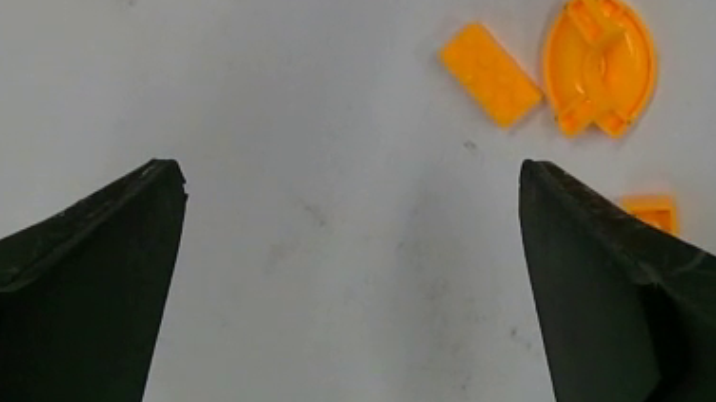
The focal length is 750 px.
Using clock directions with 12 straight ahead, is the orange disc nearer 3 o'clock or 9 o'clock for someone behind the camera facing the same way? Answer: 3 o'clock.
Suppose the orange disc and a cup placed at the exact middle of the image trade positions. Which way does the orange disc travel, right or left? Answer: Left.
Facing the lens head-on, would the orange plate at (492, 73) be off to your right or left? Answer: Left.
